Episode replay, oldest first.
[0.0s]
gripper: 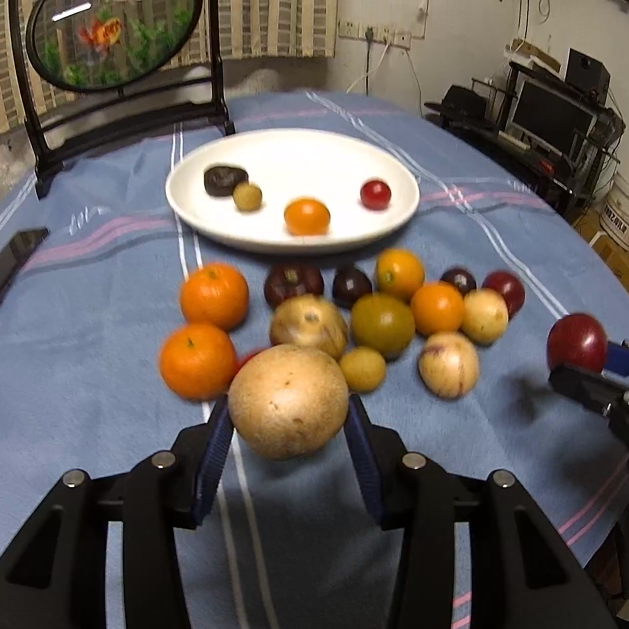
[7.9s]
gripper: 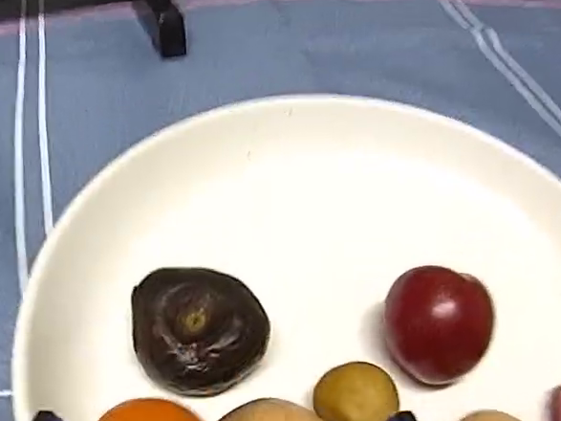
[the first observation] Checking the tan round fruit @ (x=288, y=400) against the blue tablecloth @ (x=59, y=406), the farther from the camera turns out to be the blue tablecloth.
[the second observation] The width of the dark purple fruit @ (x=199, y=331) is 4.6 cm.
